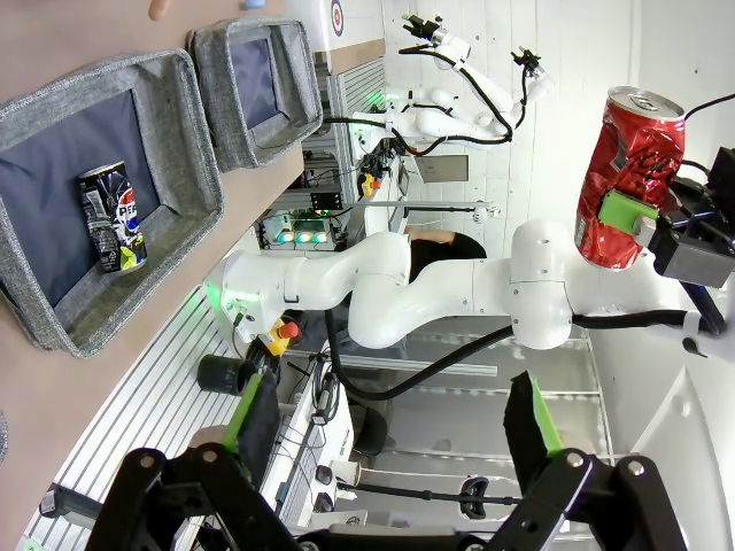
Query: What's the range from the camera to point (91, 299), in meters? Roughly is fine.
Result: 0.36 meters
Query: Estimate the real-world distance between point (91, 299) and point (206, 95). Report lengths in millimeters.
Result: 316 millimeters
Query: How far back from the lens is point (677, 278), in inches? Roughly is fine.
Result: 8 inches
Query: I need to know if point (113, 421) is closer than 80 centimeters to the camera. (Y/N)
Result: Y
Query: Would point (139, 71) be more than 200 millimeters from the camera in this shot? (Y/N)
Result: Y
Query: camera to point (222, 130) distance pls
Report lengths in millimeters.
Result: 534 millimeters
